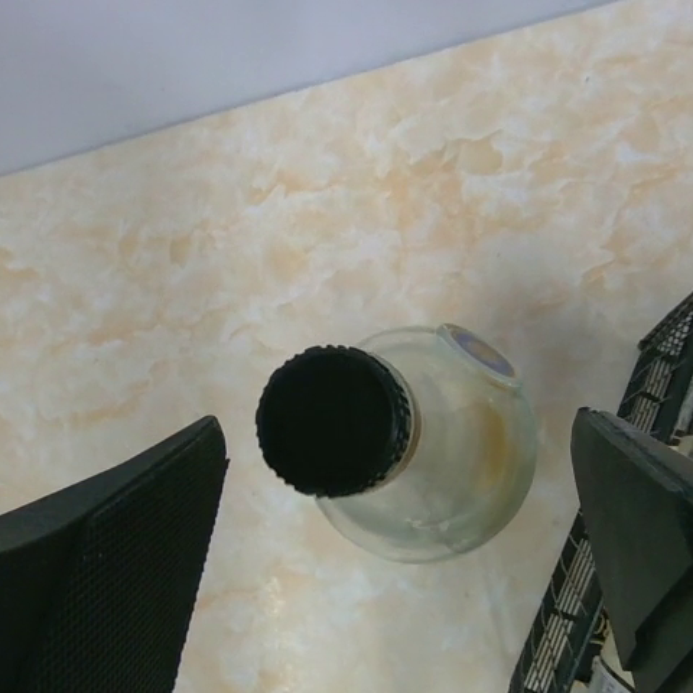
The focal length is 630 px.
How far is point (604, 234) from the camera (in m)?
0.369
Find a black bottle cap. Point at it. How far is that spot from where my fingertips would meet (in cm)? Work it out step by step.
Where the fingertips would meet: pixel (405, 428), depth: about 14.9 cm
Black bottle cap: pixel (334, 417), depth: about 11.4 cm
Ahead = object depth - fingertip depth = 11.4 - 14.9 = -3.5 cm
Right of the fingertips: about -1.3 cm
Down from the fingertips: about -0.6 cm
Total distance = sqrt(ahead^2 + right^2 + down^2) = sqrt((-3.5)^2 + (-1.3)^2 + (-0.6)^2) = 3.8 cm
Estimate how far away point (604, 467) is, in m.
0.127
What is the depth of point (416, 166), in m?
0.394
